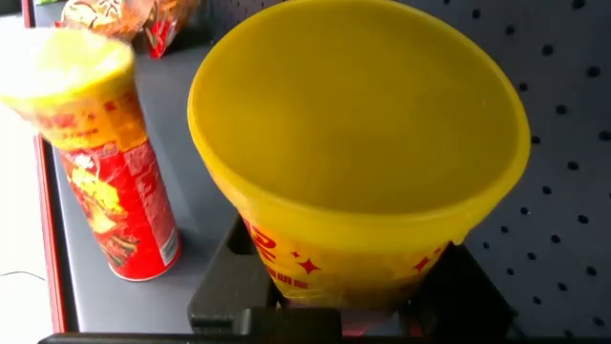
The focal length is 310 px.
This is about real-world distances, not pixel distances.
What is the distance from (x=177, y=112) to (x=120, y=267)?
267mm

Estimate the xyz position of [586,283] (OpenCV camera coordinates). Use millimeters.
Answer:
(195, 77, 213)

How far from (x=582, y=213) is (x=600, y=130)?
0.184ft

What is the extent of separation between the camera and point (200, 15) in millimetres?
617

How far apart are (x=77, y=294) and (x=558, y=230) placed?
401 mm

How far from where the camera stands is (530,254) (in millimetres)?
241

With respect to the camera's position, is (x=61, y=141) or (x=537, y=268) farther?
(x=537, y=268)

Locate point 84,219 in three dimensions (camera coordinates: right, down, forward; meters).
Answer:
(-0.240, 0.052, 0.336)

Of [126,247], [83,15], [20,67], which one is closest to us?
[20,67]

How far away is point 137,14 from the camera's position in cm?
52.0

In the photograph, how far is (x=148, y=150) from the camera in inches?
8.08

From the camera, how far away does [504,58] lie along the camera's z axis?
0.209 meters

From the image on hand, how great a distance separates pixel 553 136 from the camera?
0.659ft

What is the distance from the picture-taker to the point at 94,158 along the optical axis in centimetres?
18.1

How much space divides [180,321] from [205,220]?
0.109 meters

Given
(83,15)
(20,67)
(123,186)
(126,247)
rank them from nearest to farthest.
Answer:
1. (20,67)
2. (123,186)
3. (126,247)
4. (83,15)

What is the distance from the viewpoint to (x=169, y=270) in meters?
0.312

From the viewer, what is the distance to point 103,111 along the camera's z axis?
0.164 meters

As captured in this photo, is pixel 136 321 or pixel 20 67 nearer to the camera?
pixel 20 67

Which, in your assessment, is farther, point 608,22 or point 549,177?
point 549,177

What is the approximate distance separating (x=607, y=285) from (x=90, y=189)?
0.348 meters

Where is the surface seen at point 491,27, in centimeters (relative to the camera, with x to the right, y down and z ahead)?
(12.8, -9.9, 21.0)

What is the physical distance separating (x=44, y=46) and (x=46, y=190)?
0.255 metres
